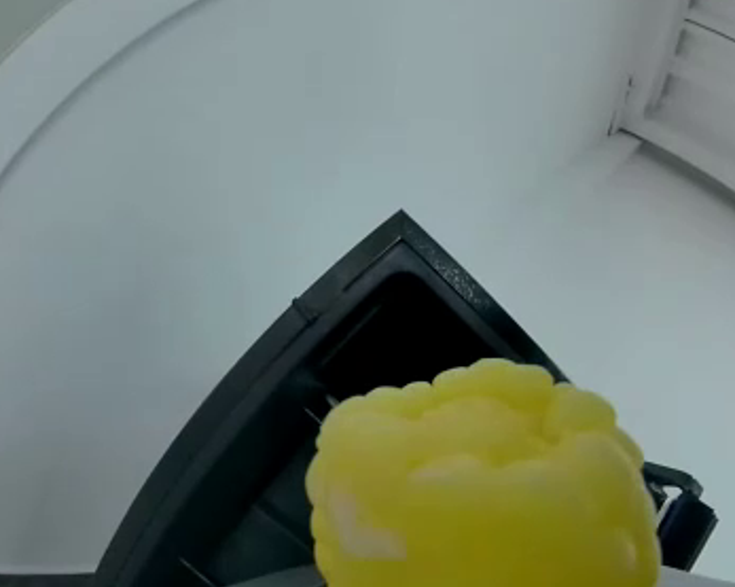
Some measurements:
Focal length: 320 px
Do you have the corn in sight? yes
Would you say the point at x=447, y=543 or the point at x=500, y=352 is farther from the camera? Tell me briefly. Probably the point at x=500, y=352.
